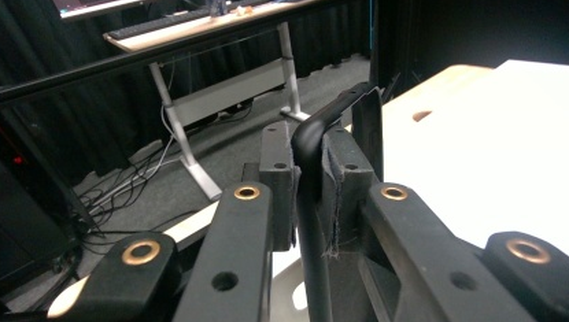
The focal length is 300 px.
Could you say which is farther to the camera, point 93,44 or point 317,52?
point 317,52

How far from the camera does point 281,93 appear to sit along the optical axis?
7.741 feet

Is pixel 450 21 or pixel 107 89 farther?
pixel 107 89

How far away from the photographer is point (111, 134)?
5.725ft

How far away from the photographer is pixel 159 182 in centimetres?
163.7

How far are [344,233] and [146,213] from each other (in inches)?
60.57

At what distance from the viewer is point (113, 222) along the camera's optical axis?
1.42 metres

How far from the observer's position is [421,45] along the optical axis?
1.47 meters

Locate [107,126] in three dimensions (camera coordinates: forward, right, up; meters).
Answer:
(1.713, -1.025, 0.199)

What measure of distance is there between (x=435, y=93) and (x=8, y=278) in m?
1.53

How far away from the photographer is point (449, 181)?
1.083 ft

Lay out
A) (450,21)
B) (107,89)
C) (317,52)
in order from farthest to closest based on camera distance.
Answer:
(317,52)
(107,89)
(450,21)

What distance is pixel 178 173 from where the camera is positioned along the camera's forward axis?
1684 millimetres

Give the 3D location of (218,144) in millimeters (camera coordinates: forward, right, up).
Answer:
(1850, -408, 102)

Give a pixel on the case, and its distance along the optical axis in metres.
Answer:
(309, 166), 0.102 metres

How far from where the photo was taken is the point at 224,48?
1.96 metres

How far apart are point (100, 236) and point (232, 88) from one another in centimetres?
100.0

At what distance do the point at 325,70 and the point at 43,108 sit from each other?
6.559 ft
